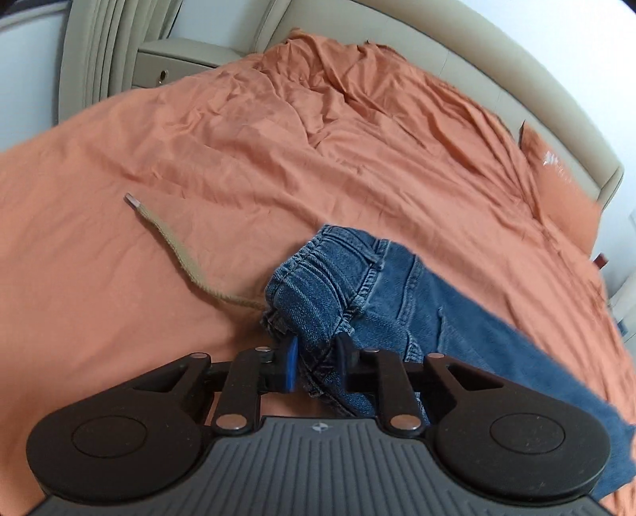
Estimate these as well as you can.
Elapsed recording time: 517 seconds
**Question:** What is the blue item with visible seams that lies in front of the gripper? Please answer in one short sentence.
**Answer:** It is a folded or bunched denim garment.

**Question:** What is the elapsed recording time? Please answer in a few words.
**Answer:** 517 seconds

**Question:** which is deeper the point at (289, 236) or the point at (410, 141)
Reply in plain English.
**Answer:** Looking at the point at (289, 236) and the point at (410, 141), the one further back is the point at (410, 141).

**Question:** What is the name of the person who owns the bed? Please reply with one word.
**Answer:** Unknown

**Question:** which is deeper the tan drawstring at (174, 245) or the point at (543, 432)
Reply in plain English.
**Answer:** For the tan drawstring at (174, 245) versus the point at (543, 432), the deeper object is the tan drawstring at (174, 245).

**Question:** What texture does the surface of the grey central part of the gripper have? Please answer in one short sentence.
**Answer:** It has a texture of parallel raised ridges.

